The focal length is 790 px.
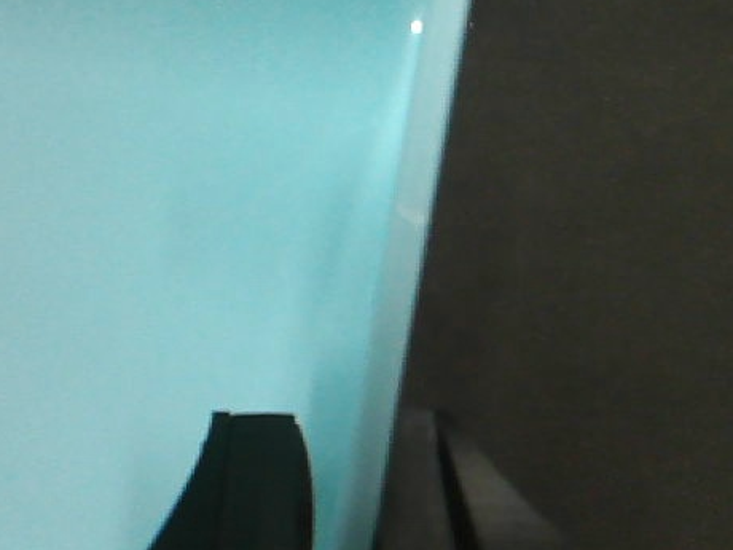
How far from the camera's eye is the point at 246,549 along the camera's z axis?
0.266ft

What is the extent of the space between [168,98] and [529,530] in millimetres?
138

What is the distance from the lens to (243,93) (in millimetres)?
183

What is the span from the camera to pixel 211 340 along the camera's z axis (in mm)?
185

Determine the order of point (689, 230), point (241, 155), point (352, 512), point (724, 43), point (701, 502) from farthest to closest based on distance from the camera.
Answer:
point (724, 43), point (689, 230), point (701, 502), point (241, 155), point (352, 512)

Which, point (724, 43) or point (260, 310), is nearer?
point (260, 310)

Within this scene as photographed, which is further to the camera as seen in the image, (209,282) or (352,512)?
(209,282)

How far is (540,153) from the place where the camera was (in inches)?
24.11

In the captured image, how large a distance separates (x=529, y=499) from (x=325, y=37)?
1.133 feet

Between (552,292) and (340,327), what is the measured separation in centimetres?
37.4

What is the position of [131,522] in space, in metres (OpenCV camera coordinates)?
(-0.056, 0.059, 0.186)

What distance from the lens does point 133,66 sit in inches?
7.35

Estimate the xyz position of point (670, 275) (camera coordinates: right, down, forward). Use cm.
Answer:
(20.0, 0.0, 53.5)

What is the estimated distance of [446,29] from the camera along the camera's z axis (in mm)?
110

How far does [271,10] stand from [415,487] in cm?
12.5

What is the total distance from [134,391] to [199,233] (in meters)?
0.04

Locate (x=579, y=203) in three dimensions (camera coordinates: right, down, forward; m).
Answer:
(0.154, -0.052, 0.580)

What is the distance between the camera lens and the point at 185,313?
0.18 metres

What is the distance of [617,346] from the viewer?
1.666ft

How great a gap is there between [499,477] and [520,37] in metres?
0.65

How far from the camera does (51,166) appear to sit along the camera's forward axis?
189 mm

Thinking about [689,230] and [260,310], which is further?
[689,230]

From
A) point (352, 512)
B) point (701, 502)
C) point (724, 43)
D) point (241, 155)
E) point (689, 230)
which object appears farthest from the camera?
point (724, 43)
